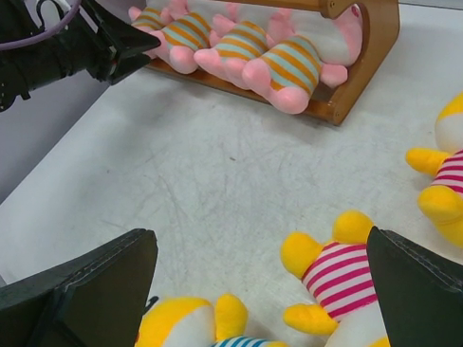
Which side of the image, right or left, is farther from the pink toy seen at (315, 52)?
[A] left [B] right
A
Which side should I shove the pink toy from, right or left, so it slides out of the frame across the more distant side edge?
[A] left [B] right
B
